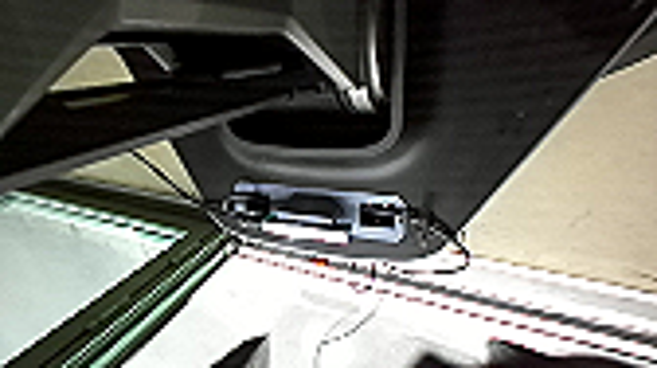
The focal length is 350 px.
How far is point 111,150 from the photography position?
0.15 metres

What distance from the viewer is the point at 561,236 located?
652mm

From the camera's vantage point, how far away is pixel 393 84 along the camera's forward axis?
13.80 inches

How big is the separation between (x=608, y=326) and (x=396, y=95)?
2.142 ft

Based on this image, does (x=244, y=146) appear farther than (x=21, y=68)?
Yes

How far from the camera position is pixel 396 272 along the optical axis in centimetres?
76.9

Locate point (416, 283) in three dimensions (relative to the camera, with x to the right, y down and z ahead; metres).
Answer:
(0.190, 0.214, 0.757)

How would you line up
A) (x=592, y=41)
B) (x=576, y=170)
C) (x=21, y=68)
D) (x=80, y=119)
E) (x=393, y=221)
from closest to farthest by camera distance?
(x=21, y=68)
(x=80, y=119)
(x=592, y=41)
(x=393, y=221)
(x=576, y=170)

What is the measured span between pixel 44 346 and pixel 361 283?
64.5 centimetres

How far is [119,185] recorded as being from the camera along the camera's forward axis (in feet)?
3.73

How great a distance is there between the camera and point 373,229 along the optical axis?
17.40 inches

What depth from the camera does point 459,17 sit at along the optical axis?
334 mm

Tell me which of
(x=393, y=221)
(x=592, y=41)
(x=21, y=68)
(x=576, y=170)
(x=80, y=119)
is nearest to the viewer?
(x=21, y=68)

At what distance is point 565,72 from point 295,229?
0.34m

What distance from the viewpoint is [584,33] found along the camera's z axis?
30.5cm

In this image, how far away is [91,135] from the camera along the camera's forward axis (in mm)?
153

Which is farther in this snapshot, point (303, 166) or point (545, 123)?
point (303, 166)

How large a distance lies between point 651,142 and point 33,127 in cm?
74.1

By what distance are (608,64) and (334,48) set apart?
9.26 inches

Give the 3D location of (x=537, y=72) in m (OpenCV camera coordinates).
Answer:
(0.194, -0.103, 0.327)

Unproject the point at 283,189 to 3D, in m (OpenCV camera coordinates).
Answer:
(-0.062, 0.008, 0.504)

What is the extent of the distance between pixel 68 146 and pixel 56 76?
5.3cm

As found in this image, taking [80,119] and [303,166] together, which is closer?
[80,119]
